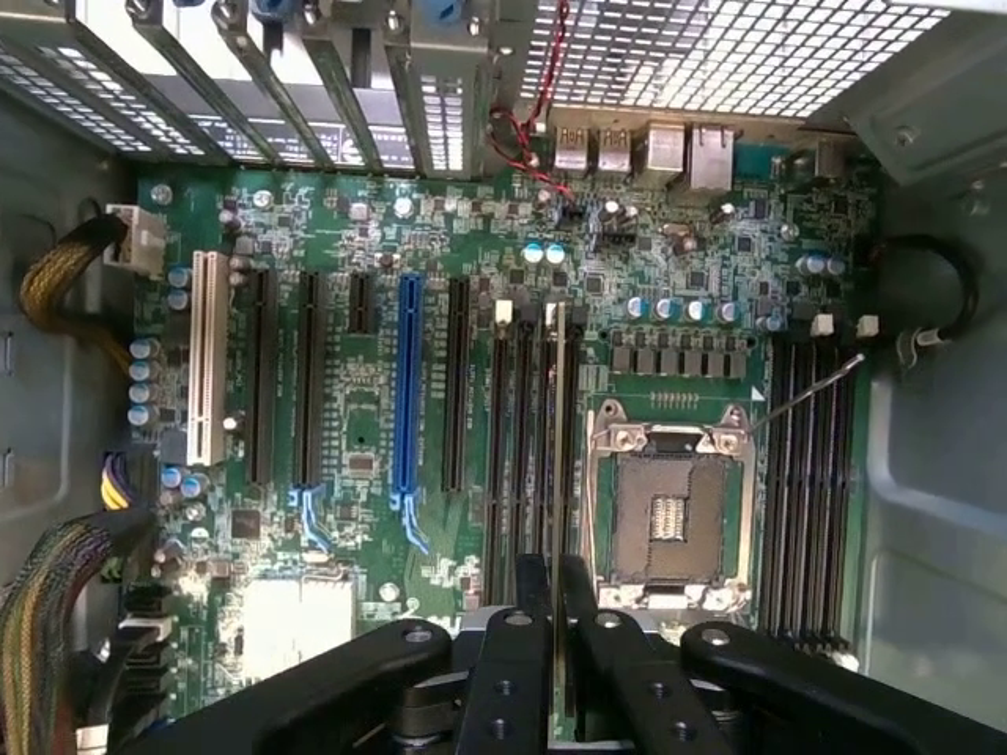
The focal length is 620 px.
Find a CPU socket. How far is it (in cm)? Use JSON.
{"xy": [669, 510], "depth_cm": 27.2}
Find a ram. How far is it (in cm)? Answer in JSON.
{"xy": [556, 427], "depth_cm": 26.6}
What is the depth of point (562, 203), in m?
0.266
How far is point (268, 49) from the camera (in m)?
0.164
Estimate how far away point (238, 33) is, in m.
0.156
